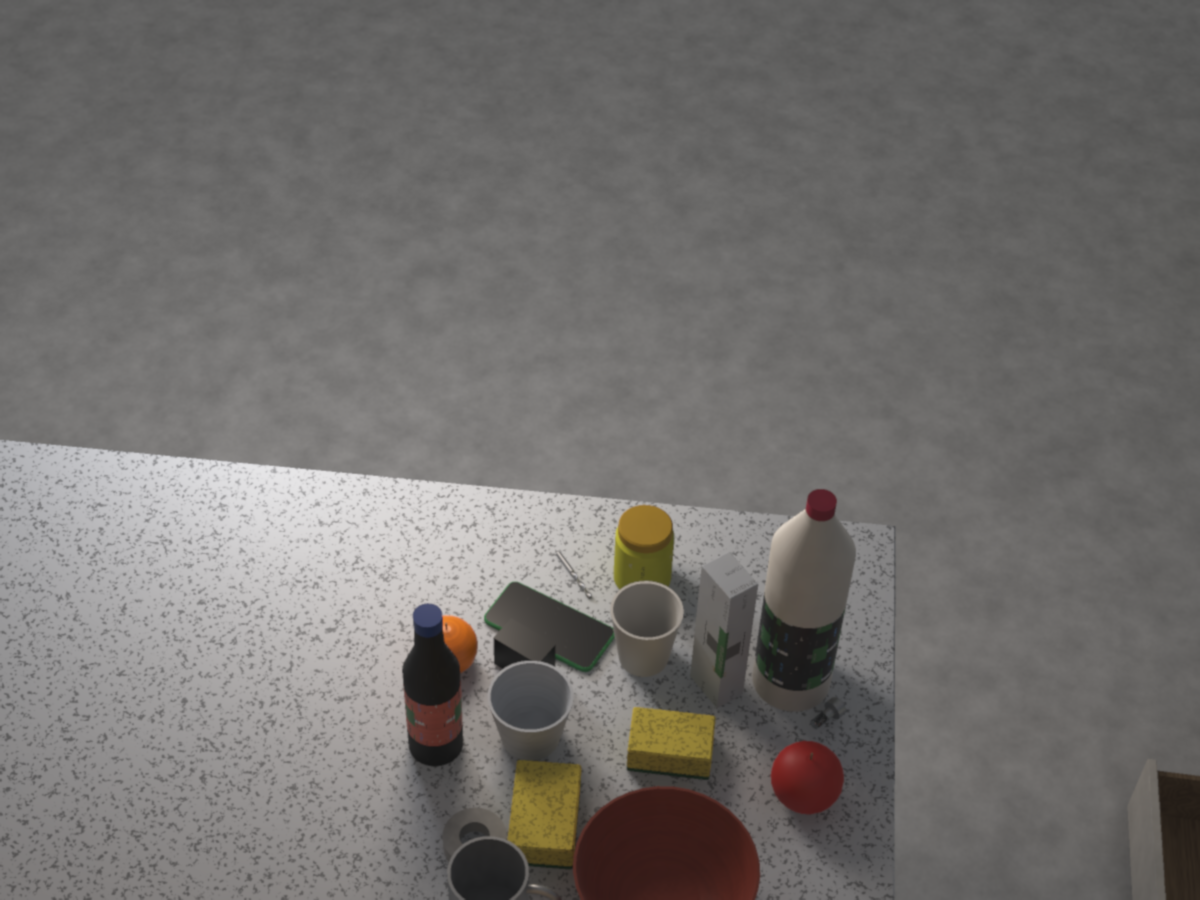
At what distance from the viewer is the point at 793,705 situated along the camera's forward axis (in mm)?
2153

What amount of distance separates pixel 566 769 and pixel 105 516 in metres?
0.664

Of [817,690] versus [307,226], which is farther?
[307,226]

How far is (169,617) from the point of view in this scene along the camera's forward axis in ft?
7.301

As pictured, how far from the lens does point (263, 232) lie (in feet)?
11.775

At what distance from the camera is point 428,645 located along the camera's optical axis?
6.441 feet

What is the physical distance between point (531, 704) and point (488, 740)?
0.201 ft

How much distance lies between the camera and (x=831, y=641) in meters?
2.083

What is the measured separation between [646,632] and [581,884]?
354 mm

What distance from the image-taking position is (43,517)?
2318mm

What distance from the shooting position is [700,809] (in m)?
2.013

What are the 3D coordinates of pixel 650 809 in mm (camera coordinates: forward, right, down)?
(2021, 52, 373)

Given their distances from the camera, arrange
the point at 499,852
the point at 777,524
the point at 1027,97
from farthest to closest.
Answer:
1. the point at 1027,97
2. the point at 777,524
3. the point at 499,852

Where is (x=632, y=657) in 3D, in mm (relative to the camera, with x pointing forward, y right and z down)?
(2156, 36, 229)

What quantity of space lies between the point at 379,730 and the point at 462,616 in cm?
17.8

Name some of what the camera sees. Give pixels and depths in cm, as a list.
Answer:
- bottle (803, 606): 202.0 cm
- bolt (829, 712): 214.2 cm

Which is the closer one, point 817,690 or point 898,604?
point 817,690

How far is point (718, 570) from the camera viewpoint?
6.682 feet
